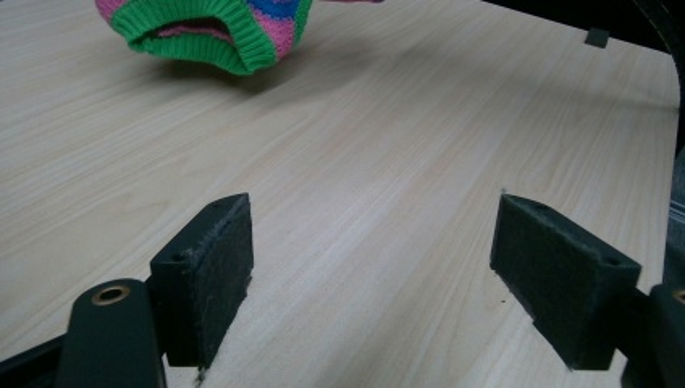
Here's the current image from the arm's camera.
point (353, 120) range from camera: 10.1in
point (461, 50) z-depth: 13.6in
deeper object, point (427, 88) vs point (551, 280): point (427, 88)
